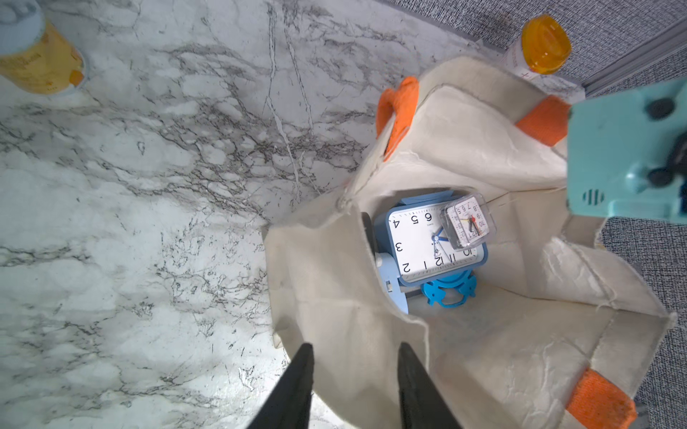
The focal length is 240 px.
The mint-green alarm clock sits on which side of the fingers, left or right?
Confirmed: right.

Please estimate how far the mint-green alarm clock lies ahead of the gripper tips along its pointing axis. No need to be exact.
6 cm or so.

